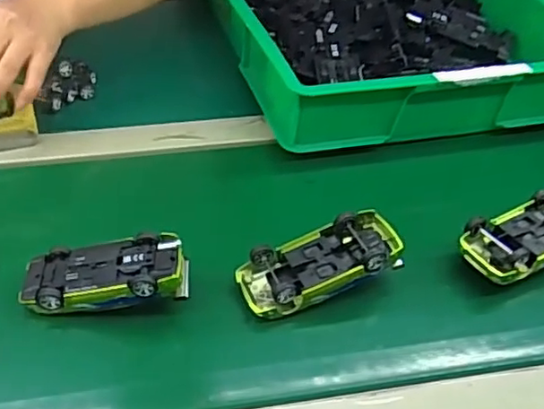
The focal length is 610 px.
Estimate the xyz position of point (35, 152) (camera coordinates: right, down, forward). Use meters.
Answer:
(-0.243, -0.054, 0.602)

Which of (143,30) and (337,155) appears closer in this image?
(337,155)

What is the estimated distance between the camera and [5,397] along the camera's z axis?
581mm

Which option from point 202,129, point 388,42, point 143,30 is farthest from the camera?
point 143,30

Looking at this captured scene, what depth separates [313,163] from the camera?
67.6 cm

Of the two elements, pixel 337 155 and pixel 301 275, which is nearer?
pixel 301 275

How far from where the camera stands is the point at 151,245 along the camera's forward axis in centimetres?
47.5

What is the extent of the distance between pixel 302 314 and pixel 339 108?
0.223 m

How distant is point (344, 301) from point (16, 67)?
1.192 feet

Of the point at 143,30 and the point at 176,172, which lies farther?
the point at 143,30

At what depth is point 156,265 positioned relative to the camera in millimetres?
462

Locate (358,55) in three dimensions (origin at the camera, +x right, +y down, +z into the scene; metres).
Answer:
(0.090, -0.161, 0.699)

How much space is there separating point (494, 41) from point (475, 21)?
0.034 m

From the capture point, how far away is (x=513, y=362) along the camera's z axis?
47.9 cm

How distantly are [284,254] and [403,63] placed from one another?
0.326m

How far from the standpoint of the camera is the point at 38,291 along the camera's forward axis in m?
0.452

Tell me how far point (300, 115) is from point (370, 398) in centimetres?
28.1

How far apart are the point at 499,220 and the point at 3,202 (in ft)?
1.691

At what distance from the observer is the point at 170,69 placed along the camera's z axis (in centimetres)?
97.9

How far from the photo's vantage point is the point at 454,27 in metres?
0.793

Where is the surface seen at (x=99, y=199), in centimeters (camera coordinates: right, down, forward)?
(-20.4, -0.6, 69.8)

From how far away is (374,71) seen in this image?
2.361 feet

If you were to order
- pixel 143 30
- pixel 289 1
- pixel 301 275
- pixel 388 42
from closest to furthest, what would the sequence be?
pixel 301 275 → pixel 388 42 → pixel 289 1 → pixel 143 30
